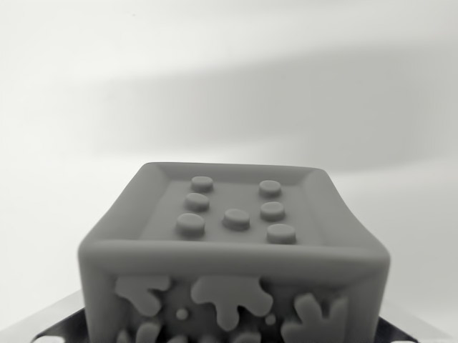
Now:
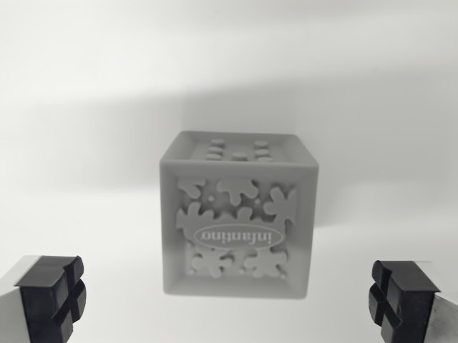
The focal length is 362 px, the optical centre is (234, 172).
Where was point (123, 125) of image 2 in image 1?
[91, 125]
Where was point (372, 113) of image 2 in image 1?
[286, 110]
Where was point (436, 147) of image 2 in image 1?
[339, 136]
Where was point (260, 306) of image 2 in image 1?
hidden
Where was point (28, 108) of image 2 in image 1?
[16, 114]
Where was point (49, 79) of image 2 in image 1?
[32, 91]
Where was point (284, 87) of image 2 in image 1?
[215, 92]
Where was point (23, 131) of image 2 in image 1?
[14, 132]
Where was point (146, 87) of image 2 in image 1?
[108, 95]
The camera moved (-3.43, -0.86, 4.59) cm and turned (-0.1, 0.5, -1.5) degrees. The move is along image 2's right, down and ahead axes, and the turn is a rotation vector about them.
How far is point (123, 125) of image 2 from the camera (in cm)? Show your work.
In image 1: (91, 125)
Lens distortion: small
Without the rotation = (91, 125) rotated by (0.1, -0.5, 1.5) degrees = (89, 120)
Disparity in x = 89 - 123 = -34 px
Pixels from centre = 89 - 234 = -145 px
Depth = (focal length × move right - pixels from centre × move ahead) / disparity = (362 × (-3.43) - (-145) × 4.59) / (-34) = (-1241.66 - (-665.55)) / (-34) = -576.11 / (-34) = 16.9 cm
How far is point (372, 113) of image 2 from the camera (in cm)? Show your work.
In image 1: (286, 110)
Lens distortion: small
Without the rotation = (286, 110) rotated by (0.1, -0.5, 1.5) degrees = (284, 111)
Disparity in x = 284 - 372 = -88 px
Pixels from centre = 284 - 234 = 50 px
Depth = (focal length × move right - pixels from centre × move ahead) / disparity = (362 × (-3.43) - 50 × 4.59) / (-88) = (-1241.66 - 229.5) / (-88) = -1471.16 / (-88) = 16.7 cm
